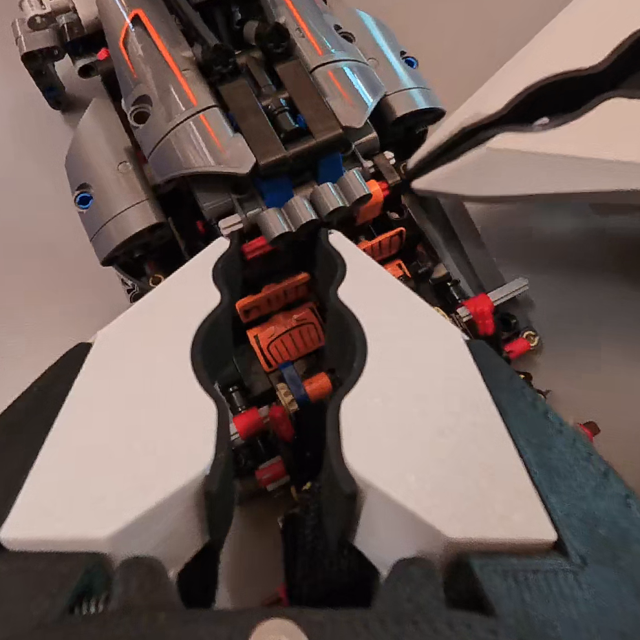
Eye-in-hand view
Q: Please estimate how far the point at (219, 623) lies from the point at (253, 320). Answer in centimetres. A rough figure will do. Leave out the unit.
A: 10
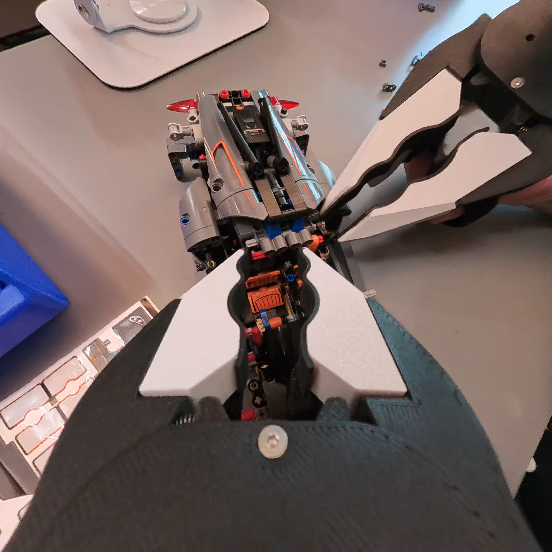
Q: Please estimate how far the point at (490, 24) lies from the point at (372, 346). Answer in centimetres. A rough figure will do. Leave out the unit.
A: 18
